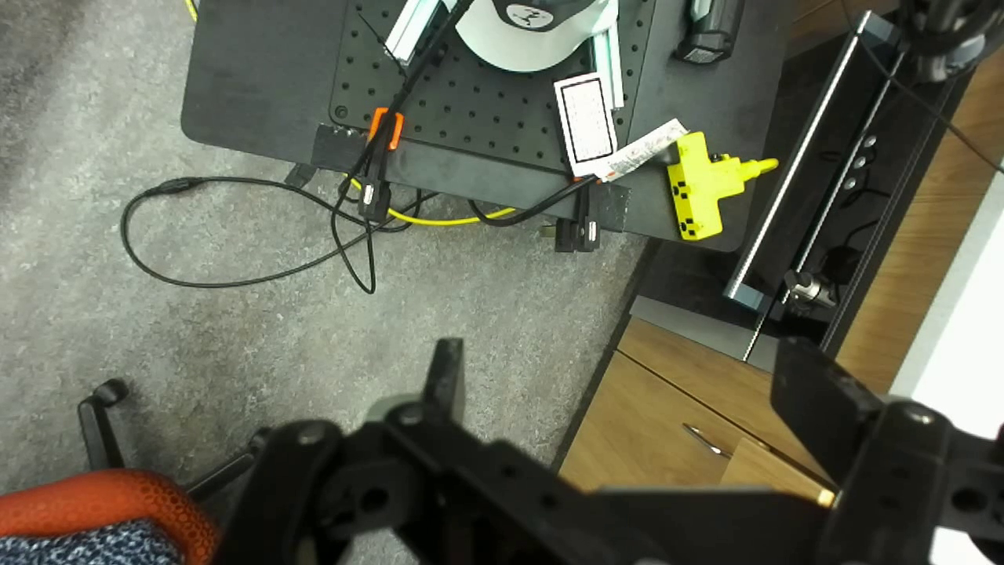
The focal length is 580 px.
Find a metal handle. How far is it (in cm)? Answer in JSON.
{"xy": [716, 450], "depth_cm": 78.7}
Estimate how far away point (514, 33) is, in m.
0.574
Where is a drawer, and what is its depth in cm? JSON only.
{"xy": [632, 448], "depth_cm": 103.5}
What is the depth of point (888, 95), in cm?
75.9
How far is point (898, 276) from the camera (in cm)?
66.0
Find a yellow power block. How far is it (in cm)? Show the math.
Pixel: (706, 181)
Edges: (696, 239), (726, 154)
Apparent span = sqrt((726 - 696)^2 + (239 - 154)^2) = 90 px
True span: about 9.5 cm
Distance from the camera = focal length * true span / apparent span = 580 * 9.5 / 90 = 61.2 cm
